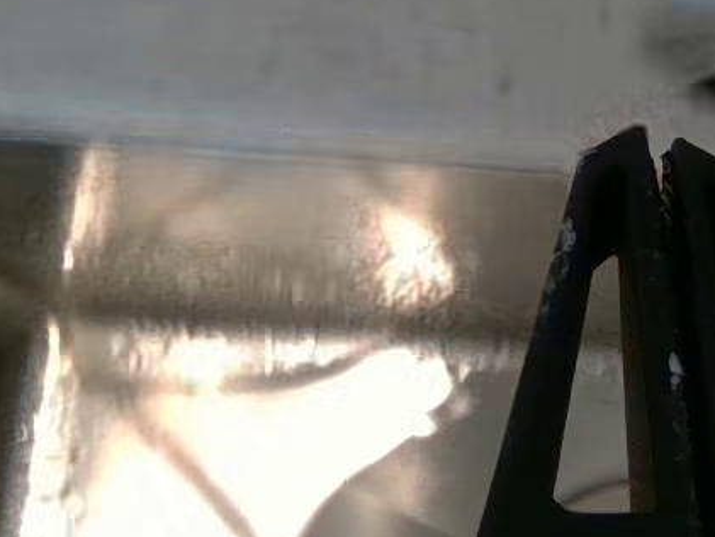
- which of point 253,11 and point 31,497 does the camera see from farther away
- Point 31,497.
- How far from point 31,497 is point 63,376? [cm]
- 4 cm.
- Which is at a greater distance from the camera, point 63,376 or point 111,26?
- Point 63,376.
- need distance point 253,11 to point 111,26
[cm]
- 3 cm.
